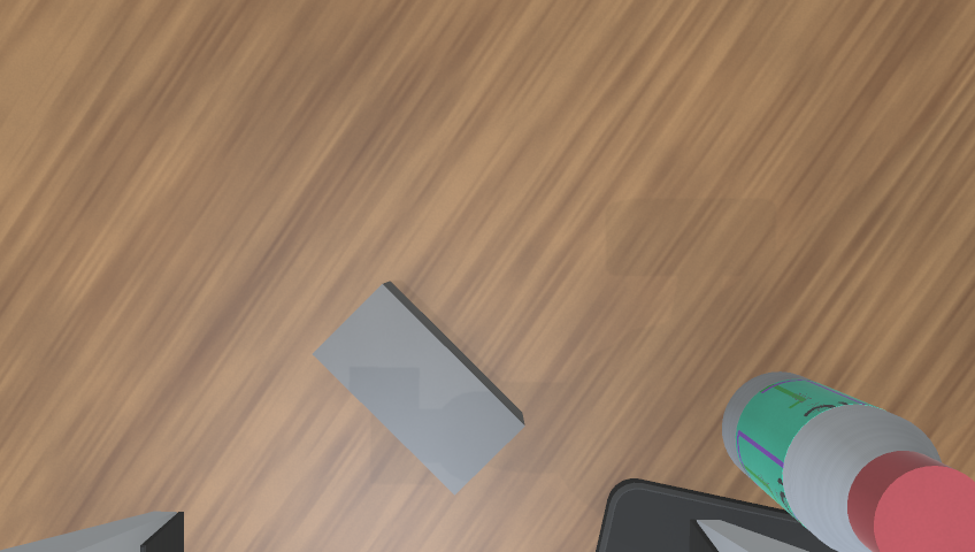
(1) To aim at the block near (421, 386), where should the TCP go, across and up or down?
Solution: 0.5 inches left / 0.4 inches up.
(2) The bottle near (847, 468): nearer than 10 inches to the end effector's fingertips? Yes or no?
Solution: Yes.
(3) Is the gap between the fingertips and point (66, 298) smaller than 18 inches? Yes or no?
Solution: Yes.
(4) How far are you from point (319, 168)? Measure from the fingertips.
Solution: 6.4 inches.
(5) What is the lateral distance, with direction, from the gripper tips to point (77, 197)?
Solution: 5.8 inches left.
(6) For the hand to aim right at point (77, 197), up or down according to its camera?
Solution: Up.
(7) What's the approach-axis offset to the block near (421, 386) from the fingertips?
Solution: 4.0 inches.
